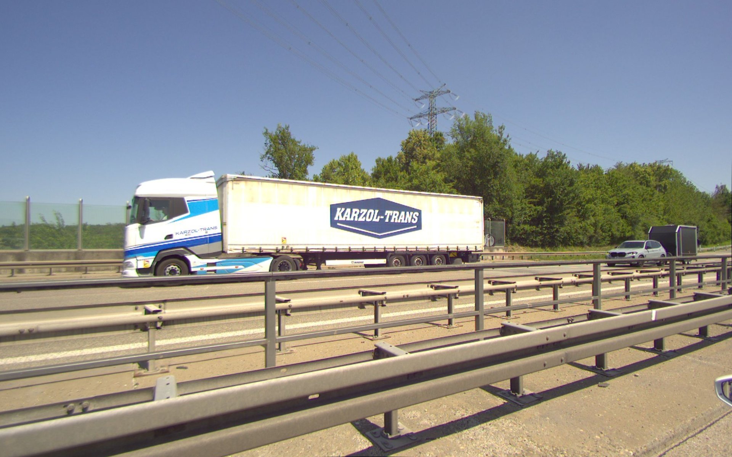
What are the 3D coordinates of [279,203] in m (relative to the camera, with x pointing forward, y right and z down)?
(15.02, -3.56, -1.06)

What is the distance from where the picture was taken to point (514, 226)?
1618 inches

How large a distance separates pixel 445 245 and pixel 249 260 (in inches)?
392

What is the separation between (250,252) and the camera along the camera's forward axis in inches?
573

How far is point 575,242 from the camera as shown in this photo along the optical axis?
47.3 metres

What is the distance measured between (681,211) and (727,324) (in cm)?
9126

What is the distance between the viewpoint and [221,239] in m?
13.9

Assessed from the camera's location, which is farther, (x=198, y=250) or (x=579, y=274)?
(x=198, y=250)

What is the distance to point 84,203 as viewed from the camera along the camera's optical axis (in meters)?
19.1

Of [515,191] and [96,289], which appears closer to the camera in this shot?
[96,289]

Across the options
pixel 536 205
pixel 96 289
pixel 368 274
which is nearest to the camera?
pixel 96 289

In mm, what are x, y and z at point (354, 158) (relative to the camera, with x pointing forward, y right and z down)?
(53571, -2078, -10024)

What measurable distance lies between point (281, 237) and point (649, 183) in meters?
81.5

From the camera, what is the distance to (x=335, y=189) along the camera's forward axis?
16368 millimetres

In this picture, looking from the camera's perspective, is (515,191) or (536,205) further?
(536,205)

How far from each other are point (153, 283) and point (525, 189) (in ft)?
135

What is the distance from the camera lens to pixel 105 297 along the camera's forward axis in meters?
9.28

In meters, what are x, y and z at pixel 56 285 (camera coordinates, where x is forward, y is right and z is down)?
(12.34, -10.25, 1.70)

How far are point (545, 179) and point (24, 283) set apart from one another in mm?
44770

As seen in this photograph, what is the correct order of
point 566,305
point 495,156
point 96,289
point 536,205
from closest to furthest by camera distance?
1. point 566,305
2. point 96,289
3. point 495,156
4. point 536,205

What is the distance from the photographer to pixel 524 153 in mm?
49098

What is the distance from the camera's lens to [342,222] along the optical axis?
16455mm

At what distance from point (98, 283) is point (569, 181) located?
147ft
